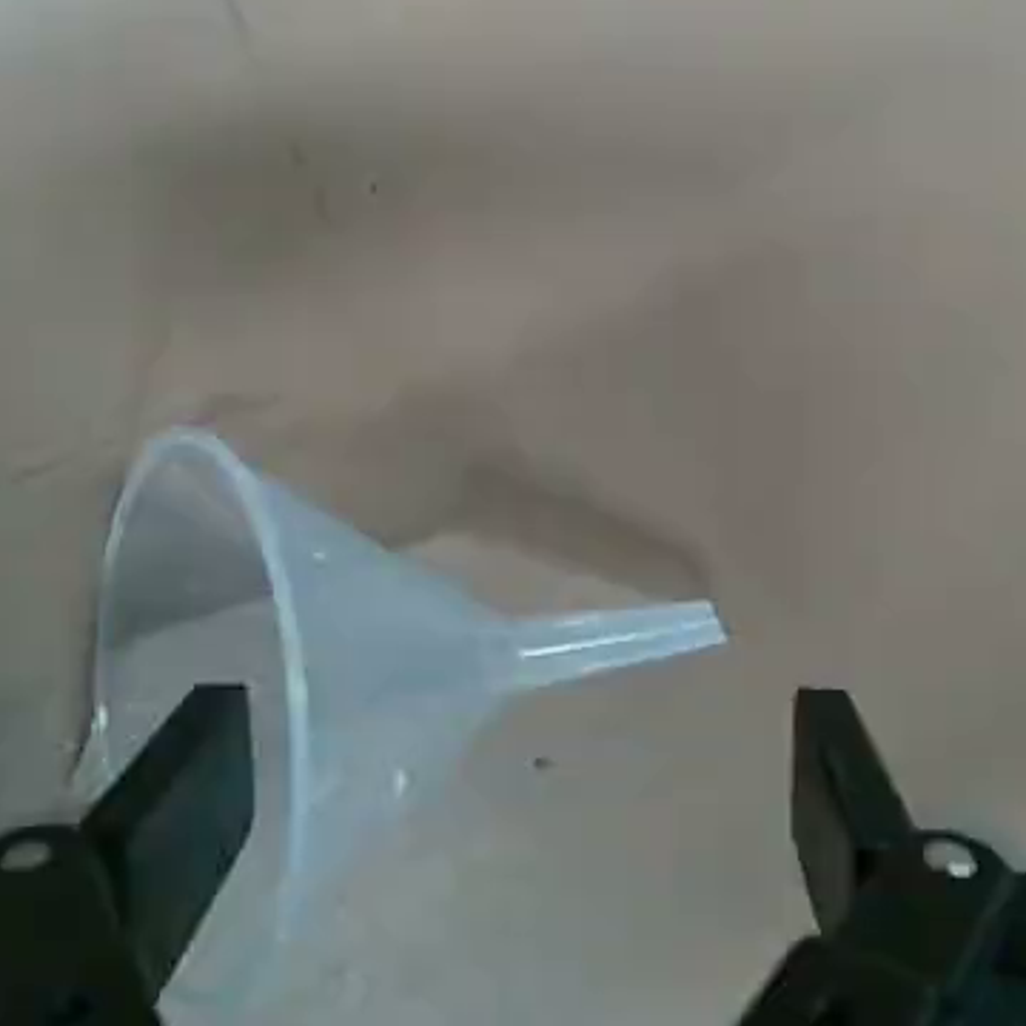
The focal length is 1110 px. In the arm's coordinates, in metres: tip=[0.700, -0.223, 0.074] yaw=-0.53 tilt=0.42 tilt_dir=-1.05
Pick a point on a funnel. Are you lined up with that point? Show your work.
Funnel: at (369, 662)
Spot straight below the gripper: (416, 501)
Gap right in the image ≈ -0.014 m
Gap up in the image ≈ -0.021 m
Image right, in the arm's axes = (cos(yaw), sin(yaw)) = (cos(-0.53), sin(-0.53)) = (0.863, -0.506)
Image up, in the arm's axes = (-sin(yaw), cos(yaw)) = (0.506, 0.863)
Move = gap right × image right + gap up × image up = -0.014 × (0.863, -0.506) + (-0.021) × (0.506, 0.863) = (-0.023, -0.011) m
Target = tip + move = (0.700, -0.223) + (-0.023, -0.011) = (0.677, -0.234) m
Distance to move = √((-0.023)² + (-0.011)²) = 0.025 m
Lined up (within 0.02 m)? 0.025 ≥ 0.02, so no
